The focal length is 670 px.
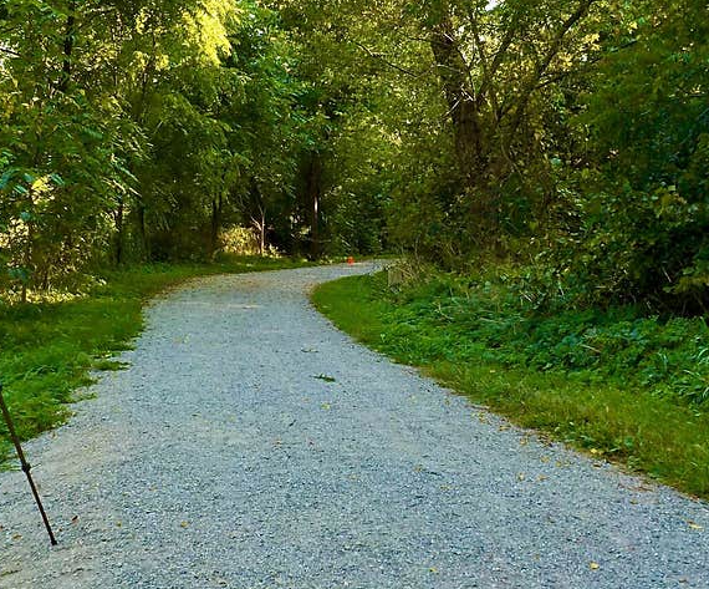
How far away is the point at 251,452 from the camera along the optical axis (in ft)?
13.9

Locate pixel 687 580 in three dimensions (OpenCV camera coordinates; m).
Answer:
(1.33, 1.15, 2.69)

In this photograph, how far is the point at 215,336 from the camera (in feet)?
28.1

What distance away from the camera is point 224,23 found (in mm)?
14348

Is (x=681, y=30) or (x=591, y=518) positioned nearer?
(x=591, y=518)

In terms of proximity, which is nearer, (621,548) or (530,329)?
(621,548)

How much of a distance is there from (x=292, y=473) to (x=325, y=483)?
25 cm

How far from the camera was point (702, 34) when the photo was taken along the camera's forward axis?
683 cm

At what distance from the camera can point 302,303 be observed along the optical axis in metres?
12.3

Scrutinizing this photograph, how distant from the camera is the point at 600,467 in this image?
4061mm

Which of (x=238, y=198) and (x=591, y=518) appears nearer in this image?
(x=591, y=518)

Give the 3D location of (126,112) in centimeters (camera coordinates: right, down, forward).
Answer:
(-467, -369, 1382)

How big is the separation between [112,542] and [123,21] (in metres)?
10.8

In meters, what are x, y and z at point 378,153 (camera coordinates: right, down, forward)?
(0.74, -4.38, 21.44)

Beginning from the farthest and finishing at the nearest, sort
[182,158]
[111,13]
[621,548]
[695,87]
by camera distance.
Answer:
[182,158] > [111,13] > [695,87] > [621,548]

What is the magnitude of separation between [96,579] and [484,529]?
5.72ft

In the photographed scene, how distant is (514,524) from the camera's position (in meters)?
3.23

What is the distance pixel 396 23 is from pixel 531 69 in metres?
2.52

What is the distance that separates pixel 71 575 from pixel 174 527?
554 millimetres

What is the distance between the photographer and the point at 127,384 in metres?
6.04

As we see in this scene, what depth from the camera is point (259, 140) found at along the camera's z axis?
1980cm

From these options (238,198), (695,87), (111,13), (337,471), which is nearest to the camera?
(337,471)

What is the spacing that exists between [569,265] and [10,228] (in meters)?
6.34
